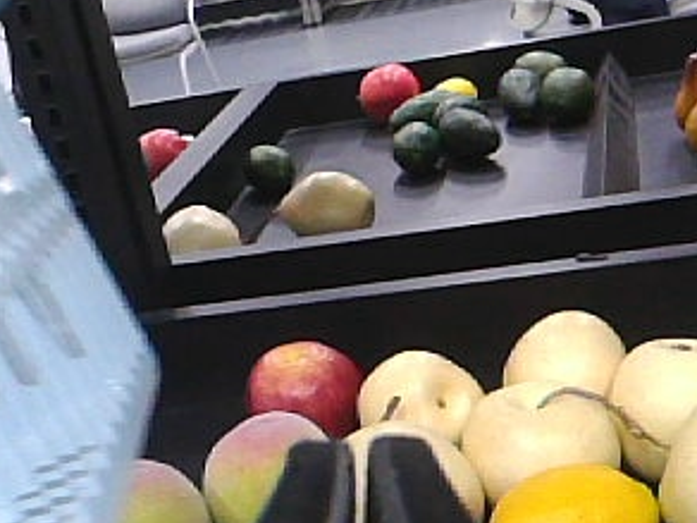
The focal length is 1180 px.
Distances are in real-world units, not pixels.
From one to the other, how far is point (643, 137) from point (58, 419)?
3.413ft

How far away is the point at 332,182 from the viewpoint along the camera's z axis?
1.100 meters

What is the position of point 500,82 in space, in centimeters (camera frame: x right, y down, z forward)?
(18.9, -22.4, 146.9)

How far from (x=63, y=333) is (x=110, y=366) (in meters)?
0.031

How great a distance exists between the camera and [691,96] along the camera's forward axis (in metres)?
1.200

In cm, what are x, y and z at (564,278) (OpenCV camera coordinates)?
(14.6, 1.2, 79.8)

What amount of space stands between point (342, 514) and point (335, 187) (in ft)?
3.278

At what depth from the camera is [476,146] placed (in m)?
1.296

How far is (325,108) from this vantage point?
1620mm

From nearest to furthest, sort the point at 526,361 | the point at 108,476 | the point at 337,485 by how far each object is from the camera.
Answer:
the point at 337,485 < the point at 108,476 < the point at 526,361

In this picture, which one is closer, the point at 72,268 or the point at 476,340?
the point at 72,268

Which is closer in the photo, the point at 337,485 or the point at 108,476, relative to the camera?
the point at 337,485

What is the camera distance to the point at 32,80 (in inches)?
33.03

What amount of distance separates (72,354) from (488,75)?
48.79 inches

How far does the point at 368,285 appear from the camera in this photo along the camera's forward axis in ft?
2.772

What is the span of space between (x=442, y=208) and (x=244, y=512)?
59.1 centimetres

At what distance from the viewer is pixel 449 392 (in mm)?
693

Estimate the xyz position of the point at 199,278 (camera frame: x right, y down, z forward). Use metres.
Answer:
(-0.121, 0.014, 0.954)

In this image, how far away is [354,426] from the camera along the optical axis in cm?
74.8

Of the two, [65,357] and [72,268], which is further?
[72,268]

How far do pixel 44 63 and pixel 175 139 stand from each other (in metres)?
0.602

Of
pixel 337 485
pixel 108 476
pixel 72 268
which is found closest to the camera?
pixel 337 485

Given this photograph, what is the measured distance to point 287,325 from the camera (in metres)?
0.843
